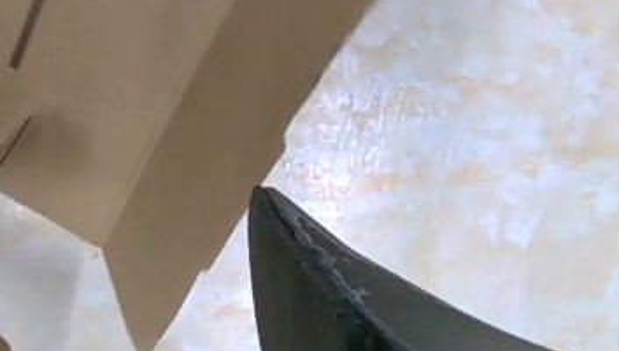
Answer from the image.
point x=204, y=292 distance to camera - 34.2 cm
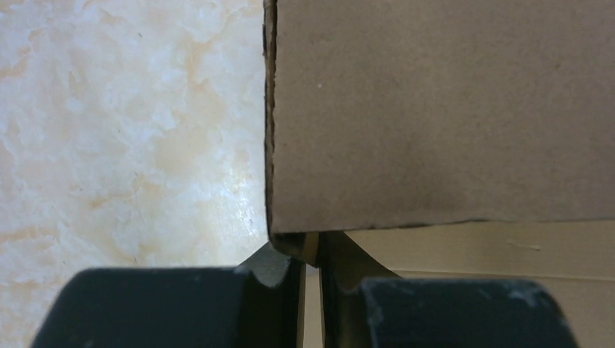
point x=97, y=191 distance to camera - 27.1 cm
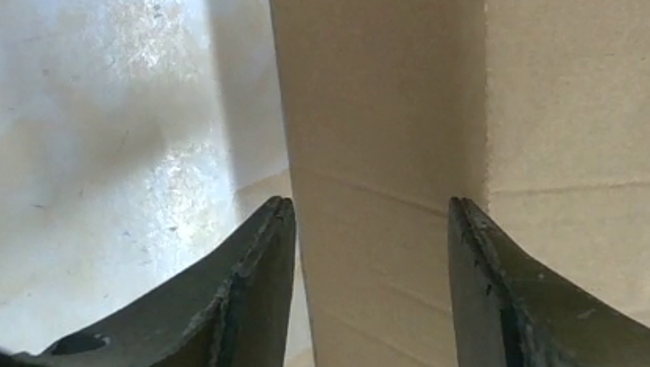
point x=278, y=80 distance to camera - 18.1 cm
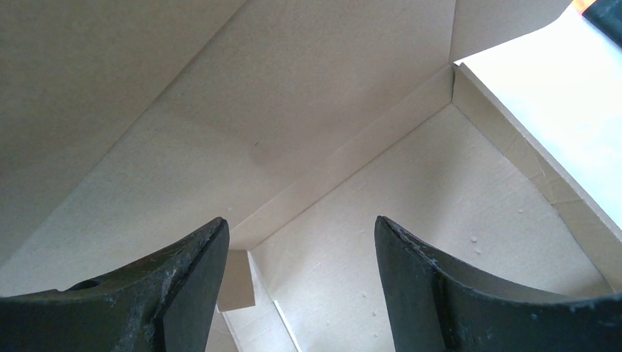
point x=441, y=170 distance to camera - 26.9 cm
